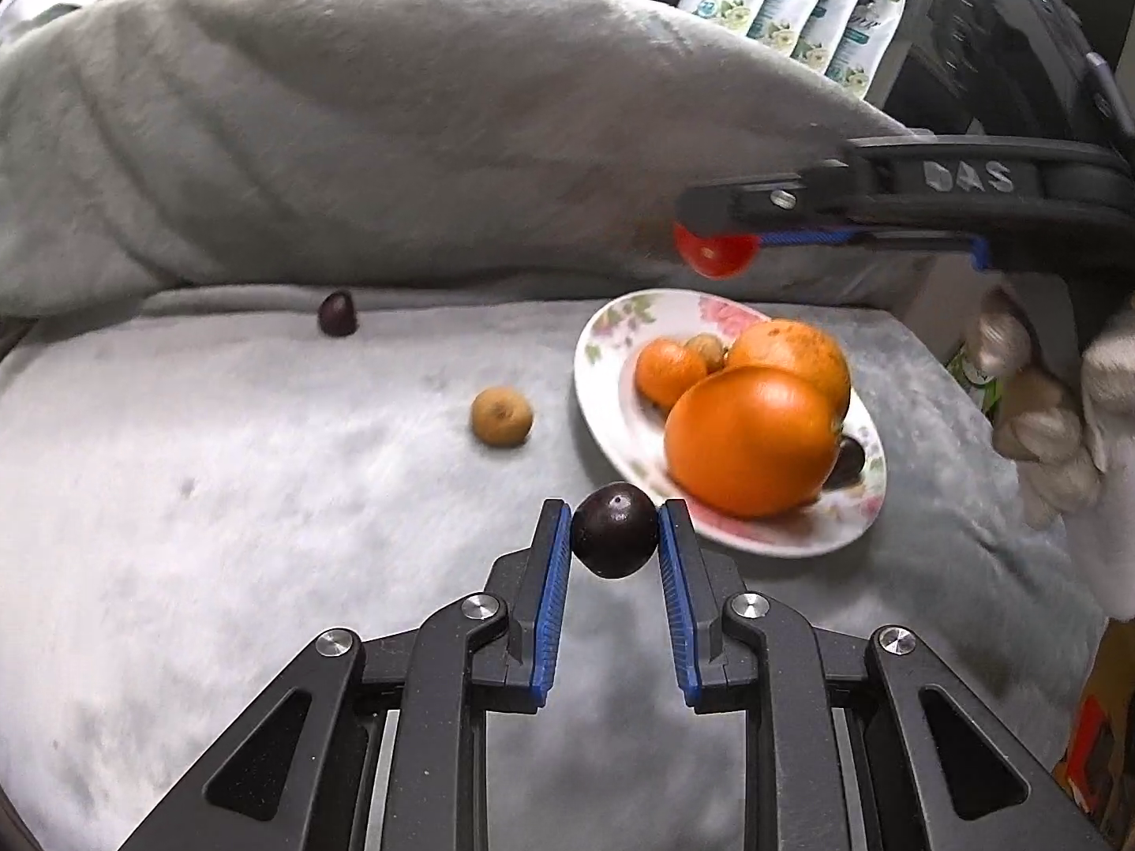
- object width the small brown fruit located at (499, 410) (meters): 0.027
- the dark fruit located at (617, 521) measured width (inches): 0.9
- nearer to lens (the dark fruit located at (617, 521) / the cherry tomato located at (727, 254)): dark fruit
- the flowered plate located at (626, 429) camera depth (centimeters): 22.1
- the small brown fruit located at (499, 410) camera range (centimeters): 20.4
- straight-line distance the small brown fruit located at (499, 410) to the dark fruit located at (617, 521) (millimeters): 104
